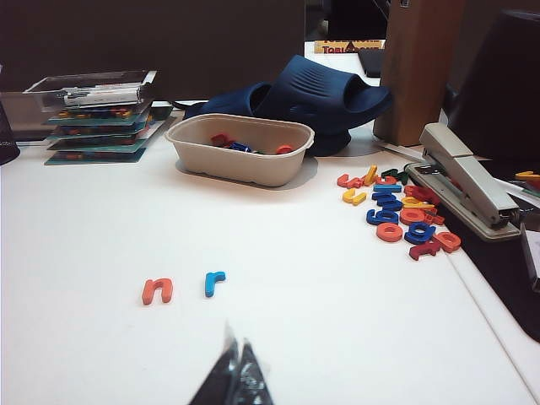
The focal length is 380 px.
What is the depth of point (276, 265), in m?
0.343
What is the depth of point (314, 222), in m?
0.400
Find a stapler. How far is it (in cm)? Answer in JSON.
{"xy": [450, 170], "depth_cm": 41.1}
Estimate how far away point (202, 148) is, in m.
0.459
